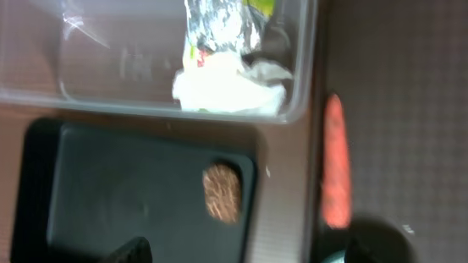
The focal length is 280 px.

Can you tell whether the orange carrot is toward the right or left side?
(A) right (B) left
(A) right
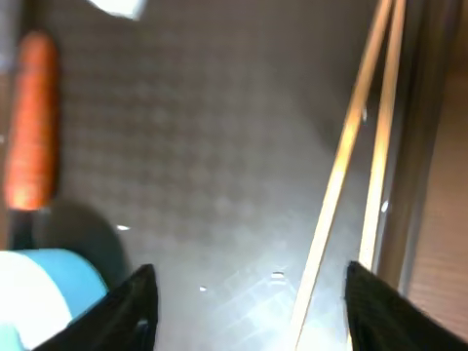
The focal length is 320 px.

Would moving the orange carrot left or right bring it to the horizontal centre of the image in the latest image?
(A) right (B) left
(A) right
